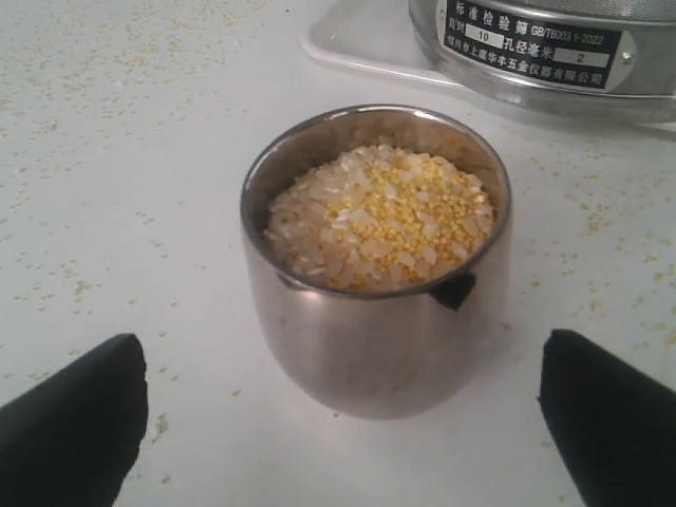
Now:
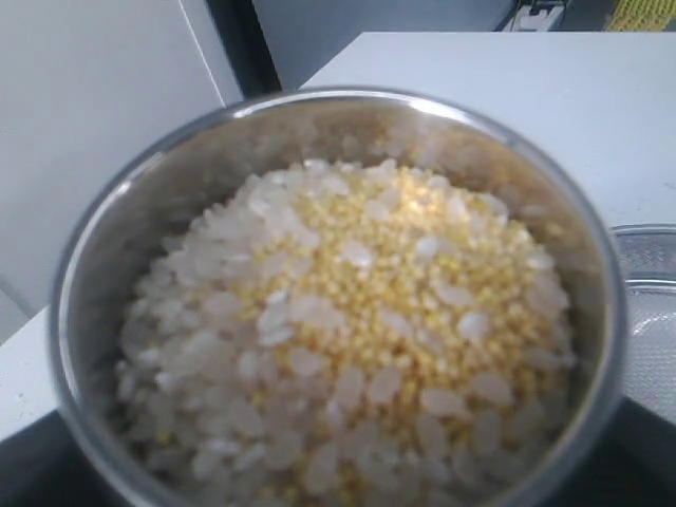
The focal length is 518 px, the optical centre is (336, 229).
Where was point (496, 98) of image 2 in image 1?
out of view
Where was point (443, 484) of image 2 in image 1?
on the gripper
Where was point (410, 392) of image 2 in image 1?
moved
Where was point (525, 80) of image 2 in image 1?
out of view
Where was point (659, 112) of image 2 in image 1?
out of view
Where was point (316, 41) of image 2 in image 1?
out of view
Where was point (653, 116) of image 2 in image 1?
out of view
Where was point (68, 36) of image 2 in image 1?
out of view
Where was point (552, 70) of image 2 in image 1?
out of view
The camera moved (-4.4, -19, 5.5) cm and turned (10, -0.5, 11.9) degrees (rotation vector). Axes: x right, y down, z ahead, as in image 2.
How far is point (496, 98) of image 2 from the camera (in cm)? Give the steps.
In image 1: out of view, so can't triangulate
Estimated depth ≈ 55.3 cm
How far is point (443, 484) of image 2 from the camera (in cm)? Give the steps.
In image 1: it moves with the camera, so can't triangulate
Estimated depth ≈ 6.3 cm
